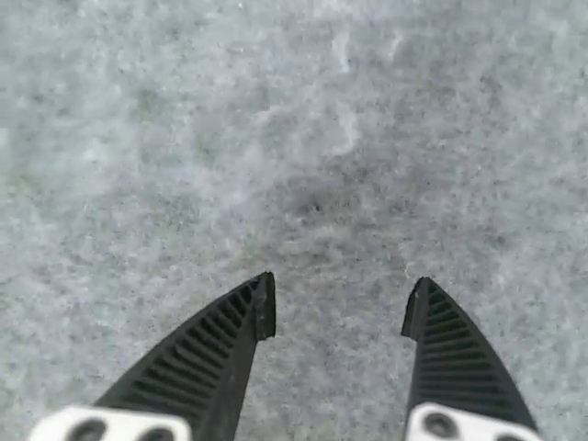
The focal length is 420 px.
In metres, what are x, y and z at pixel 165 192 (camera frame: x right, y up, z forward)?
(-0.042, 0.008, 0.142)

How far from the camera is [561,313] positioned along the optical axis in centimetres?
15.1

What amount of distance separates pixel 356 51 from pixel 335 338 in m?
0.10

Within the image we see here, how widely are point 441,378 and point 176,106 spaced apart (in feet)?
0.37

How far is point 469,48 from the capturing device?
0.468 feet

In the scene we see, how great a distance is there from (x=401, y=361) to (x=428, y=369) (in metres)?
0.06

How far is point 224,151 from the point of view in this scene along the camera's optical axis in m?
0.14

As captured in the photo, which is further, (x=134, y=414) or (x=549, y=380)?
(x=549, y=380)

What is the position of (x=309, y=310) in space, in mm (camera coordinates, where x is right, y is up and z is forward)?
(7, -34, 147)

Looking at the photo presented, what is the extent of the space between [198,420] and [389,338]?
0.294 ft

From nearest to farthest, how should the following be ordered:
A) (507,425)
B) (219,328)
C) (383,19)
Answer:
1. (507,425)
2. (219,328)
3. (383,19)

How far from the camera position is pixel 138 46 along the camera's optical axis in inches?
5.45

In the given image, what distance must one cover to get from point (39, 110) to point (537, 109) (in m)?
0.17

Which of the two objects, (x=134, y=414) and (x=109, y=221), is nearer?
(x=134, y=414)

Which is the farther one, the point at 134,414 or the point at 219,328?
the point at 219,328

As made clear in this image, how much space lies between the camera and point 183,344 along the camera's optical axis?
0.10 meters

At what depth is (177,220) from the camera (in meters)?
0.14

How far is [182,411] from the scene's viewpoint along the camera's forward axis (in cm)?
7.9

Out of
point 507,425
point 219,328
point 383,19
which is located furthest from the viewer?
point 383,19

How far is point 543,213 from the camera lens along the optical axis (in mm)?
148

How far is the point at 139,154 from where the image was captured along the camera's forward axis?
0.14 metres

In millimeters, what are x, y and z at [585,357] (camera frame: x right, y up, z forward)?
(108, -52, 152)

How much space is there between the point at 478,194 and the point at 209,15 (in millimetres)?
110
